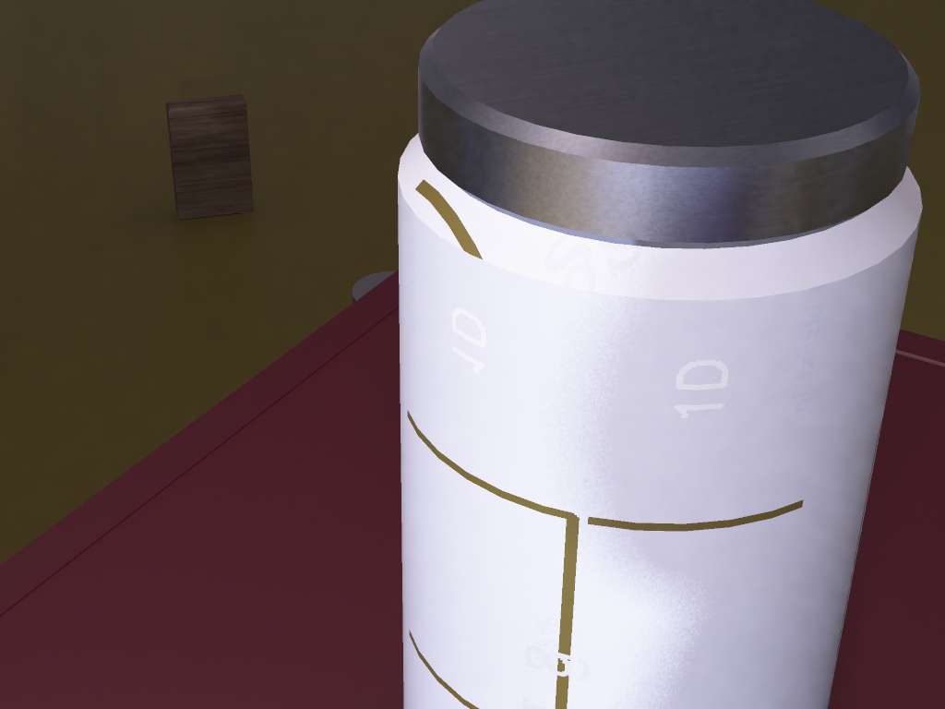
### I want the one farther from the camera, point (x=389, y=487) or the jar seen at (x=645, y=348).
point (x=389, y=487)

### the depth at point (x=486, y=160)? A rough figure will do.
8 inches

### What's the distance from my viewpoint to point (x=892, y=295)? A rough figure will do.
9 inches

### Give me the depth of point (x=670, y=700). A rough figure will do.
10 inches

### Determine the distance from point (x=670, y=700) to point (x=892, y=295). A rough figure will do.
3 inches

### Does point (x=489, y=449) or point (x=262, y=328) sit farther from the camera?
point (x=262, y=328)

### distance from point (x=287, y=573) to the jar seen at (x=645, y=348)? A rough figure will do.
6 inches

